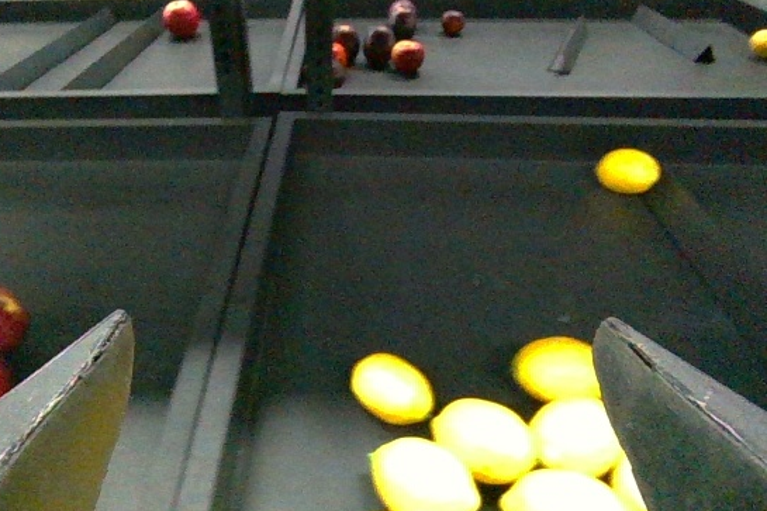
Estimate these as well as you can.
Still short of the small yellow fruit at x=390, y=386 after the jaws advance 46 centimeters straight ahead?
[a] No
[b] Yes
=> [a]
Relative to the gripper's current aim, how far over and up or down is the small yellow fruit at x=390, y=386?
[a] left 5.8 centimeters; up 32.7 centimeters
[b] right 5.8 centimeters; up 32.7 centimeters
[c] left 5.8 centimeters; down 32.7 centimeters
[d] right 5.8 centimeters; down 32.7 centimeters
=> [d]
